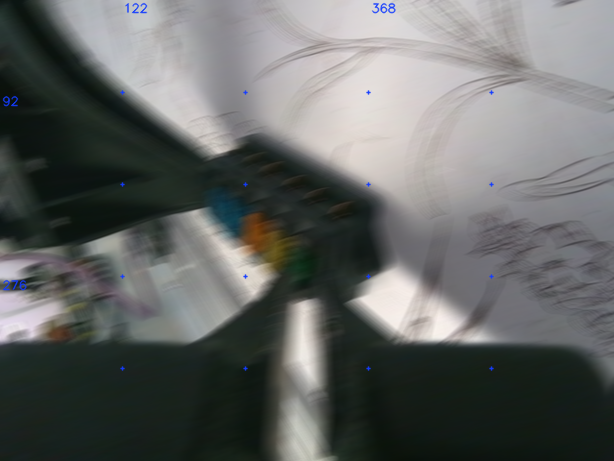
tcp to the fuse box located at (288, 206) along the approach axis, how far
2.6 cm.
